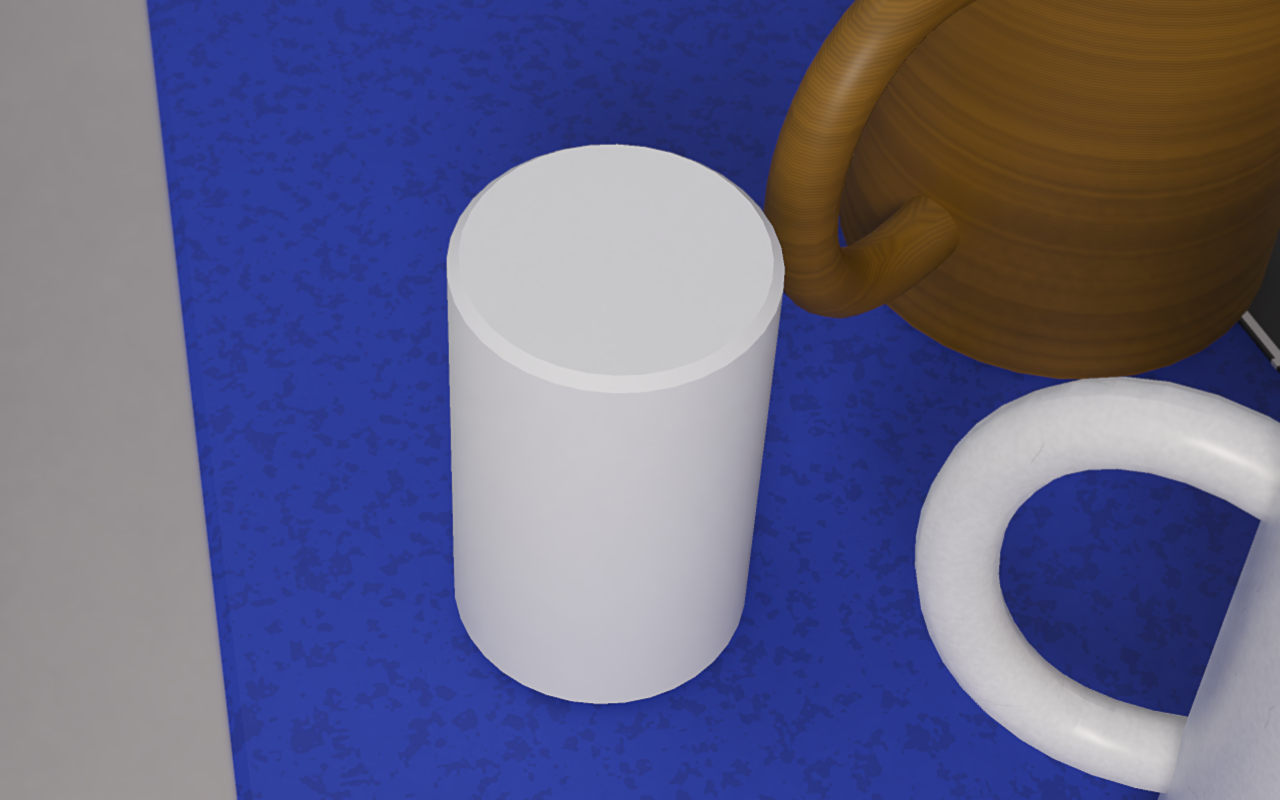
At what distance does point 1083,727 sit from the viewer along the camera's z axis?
1.049ft

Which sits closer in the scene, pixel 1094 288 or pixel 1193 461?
pixel 1193 461

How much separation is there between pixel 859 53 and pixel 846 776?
0.313 feet

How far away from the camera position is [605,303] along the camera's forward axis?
0.307 metres

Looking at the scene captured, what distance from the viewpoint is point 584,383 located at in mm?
300

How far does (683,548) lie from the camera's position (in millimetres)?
327

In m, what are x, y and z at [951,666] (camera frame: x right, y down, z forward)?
(0.038, 0.032, 0.317)

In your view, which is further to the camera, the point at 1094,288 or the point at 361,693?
the point at 1094,288

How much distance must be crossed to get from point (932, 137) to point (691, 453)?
79mm

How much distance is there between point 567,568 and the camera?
328mm

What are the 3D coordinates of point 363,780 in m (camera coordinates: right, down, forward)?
(-0.036, 0.050, 0.343)

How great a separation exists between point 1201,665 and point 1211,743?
0.065 m

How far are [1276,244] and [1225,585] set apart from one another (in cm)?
6.9

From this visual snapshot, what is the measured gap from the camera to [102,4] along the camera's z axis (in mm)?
1397

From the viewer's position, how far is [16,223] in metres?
1.292

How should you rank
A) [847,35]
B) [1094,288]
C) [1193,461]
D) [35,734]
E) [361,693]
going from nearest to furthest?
[1193,461]
[847,35]
[361,693]
[1094,288]
[35,734]

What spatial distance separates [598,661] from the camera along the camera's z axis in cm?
34.2
